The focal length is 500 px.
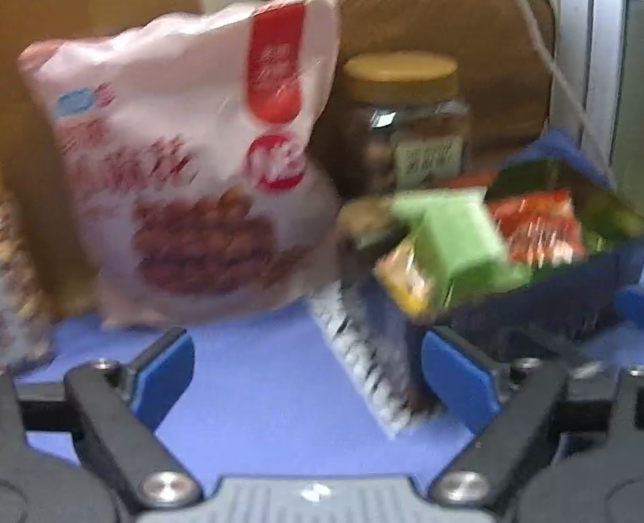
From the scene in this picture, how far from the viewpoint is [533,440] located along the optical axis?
0.236 feet

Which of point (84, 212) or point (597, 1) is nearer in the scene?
point (84, 212)

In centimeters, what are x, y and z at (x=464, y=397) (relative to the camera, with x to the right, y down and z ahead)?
(3.5, 3.4, 11.9)

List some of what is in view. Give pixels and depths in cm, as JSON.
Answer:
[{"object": "big pink snack bag", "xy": [196, 169], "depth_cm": 33.3}, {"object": "brown panel", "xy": [472, 42], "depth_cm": 44.1}, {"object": "orange packets", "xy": [539, 226], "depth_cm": 32.4}, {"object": "green snack packet", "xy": [462, 240], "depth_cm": 29.9}]

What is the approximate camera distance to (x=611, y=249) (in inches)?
10.97

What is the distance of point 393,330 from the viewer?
0.276 m

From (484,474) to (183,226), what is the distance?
31.2 centimetres

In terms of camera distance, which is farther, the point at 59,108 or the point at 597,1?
the point at 597,1

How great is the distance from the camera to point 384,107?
0.357m

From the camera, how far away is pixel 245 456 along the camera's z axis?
274 millimetres

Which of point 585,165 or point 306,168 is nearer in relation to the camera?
point 306,168

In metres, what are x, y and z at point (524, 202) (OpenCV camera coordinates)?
(0.157, -0.043, 0.364)

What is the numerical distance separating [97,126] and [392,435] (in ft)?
0.904

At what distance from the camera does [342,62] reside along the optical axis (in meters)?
0.397

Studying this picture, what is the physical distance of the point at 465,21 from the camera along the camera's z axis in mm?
427

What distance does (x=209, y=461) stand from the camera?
0.893 feet

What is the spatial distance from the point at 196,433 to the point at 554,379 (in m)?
0.249

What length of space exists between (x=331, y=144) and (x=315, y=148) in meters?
0.013
